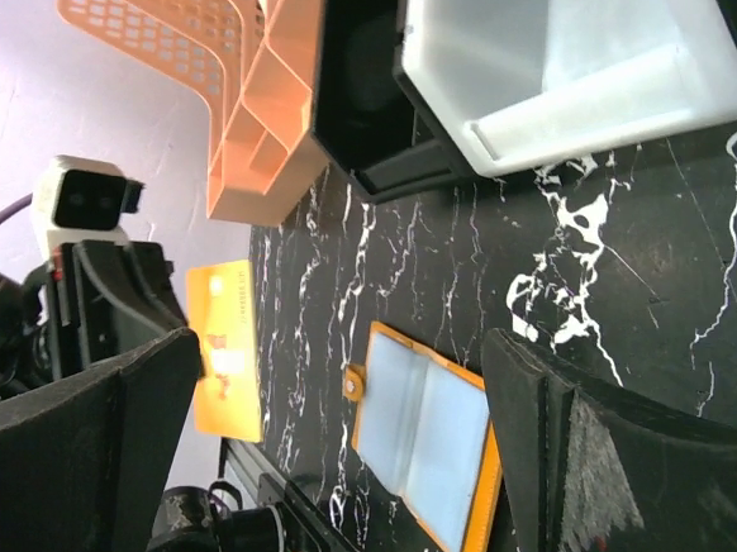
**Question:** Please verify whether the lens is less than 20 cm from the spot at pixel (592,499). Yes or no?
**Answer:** Yes.

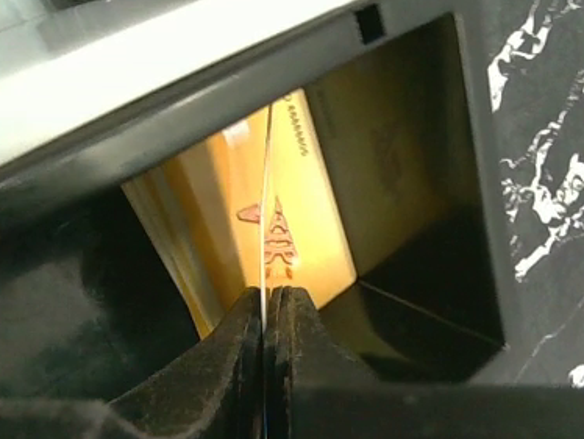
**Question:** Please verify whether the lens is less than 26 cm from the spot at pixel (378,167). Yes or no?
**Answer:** Yes.

